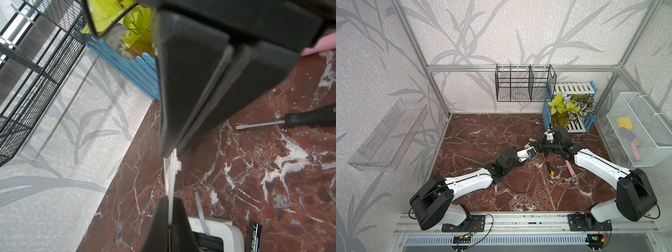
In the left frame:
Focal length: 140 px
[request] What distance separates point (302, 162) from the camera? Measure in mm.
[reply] 187 millimetres
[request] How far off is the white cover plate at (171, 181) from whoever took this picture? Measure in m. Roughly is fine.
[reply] 0.09 metres
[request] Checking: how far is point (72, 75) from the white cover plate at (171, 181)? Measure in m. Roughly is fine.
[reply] 0.49 metres
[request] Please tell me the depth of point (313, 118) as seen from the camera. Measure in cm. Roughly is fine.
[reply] 18 centimetres
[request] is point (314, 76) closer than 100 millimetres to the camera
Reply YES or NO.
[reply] NO
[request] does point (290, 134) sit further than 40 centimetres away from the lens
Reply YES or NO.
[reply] NO
